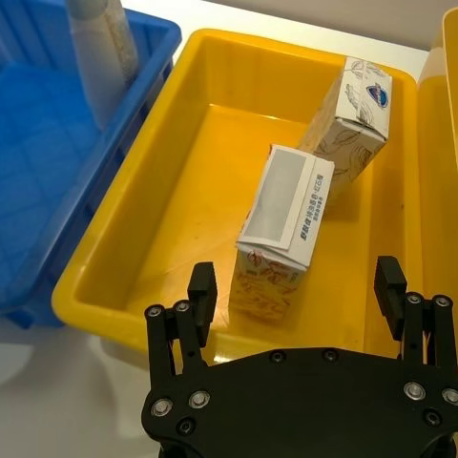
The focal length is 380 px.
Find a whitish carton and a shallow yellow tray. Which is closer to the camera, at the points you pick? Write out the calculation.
Whitish carton: at (277, 239), depth ≈ 16.0 cm
Shallow yellow tray: at (239, 94), depth ≈ 32.7 cm
Compare the depths: 16.0 < 32.7
Closer: whitish carton
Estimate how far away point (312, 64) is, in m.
0.29
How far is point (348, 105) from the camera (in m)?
0.21
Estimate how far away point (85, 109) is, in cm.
31.7
